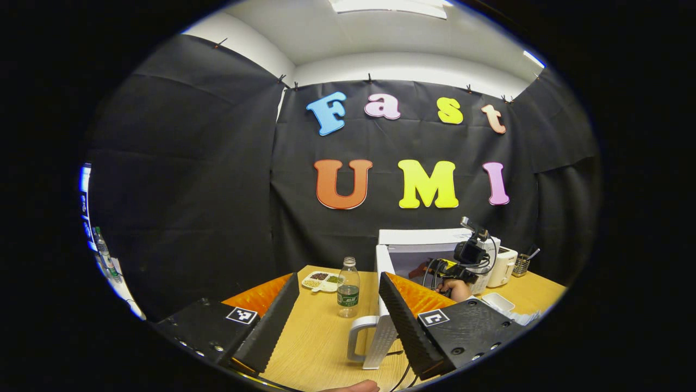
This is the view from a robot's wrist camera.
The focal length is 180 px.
Looking through the camera, the spot at pixel (330, 81) is about 39.2 inches away.
Looking through the camera, the spot at pixel (328, 120) is about 37.5 inches away.
Looking through the camera, the spot at pixel (263, 188) is about 33.0 inches away.
Looking through the camera, the spot at pixel (271, 187) is about 35.2 inches away.
Looking through the camera, the spot at pixel (270, 175) is about 34.8 inches away.
Looking through the camera, the spot at pixel (465, 197) is about 30.6 inches away.
Measured point to point, the spot at pixel (270, 175) and the spot at pixel (465, 197) are 42.2 inches apart.
